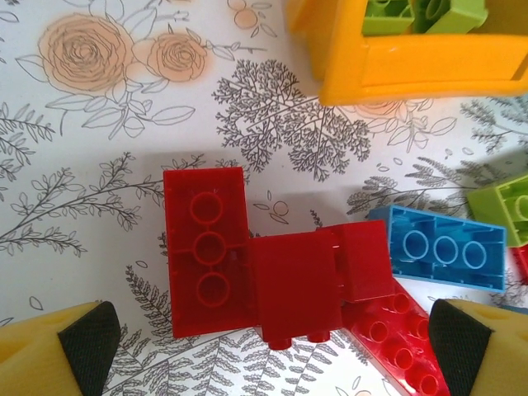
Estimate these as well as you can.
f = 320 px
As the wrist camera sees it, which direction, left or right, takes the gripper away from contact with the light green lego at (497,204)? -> left
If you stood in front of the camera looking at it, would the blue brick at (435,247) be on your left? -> yes
